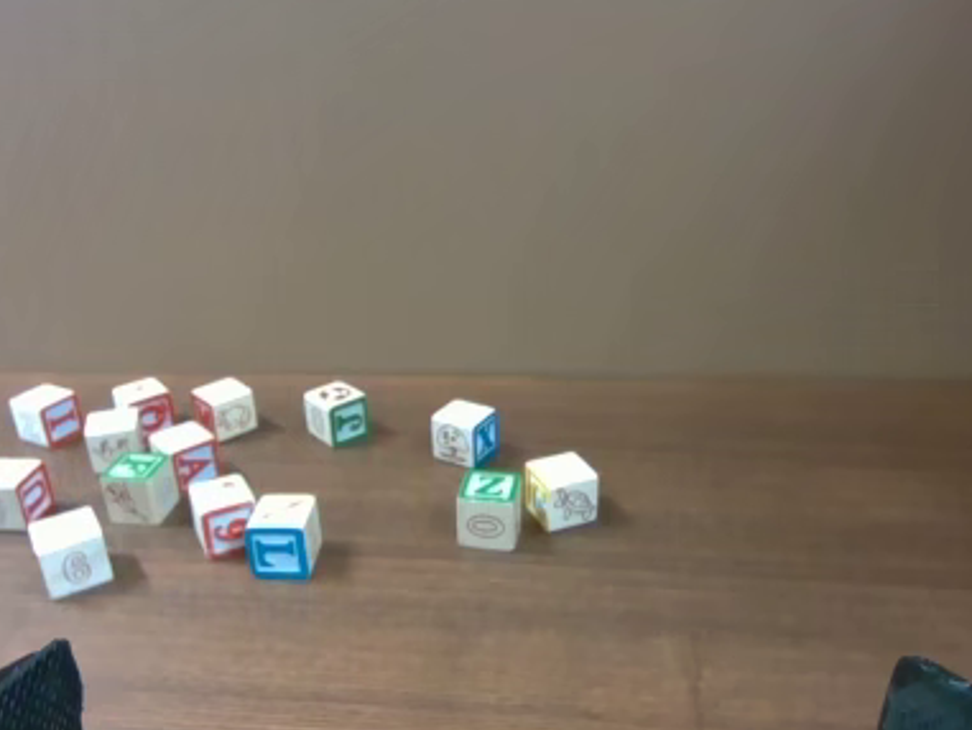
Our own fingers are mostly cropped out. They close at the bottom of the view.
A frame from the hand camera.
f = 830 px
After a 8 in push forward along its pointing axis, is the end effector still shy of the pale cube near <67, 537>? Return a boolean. True
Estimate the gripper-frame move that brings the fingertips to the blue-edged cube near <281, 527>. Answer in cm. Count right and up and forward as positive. [-10.1, -15.9, 27.2]
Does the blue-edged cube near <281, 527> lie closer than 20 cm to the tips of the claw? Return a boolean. False
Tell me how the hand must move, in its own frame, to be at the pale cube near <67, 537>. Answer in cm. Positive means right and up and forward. [-20.4, -15.9, 26.3]
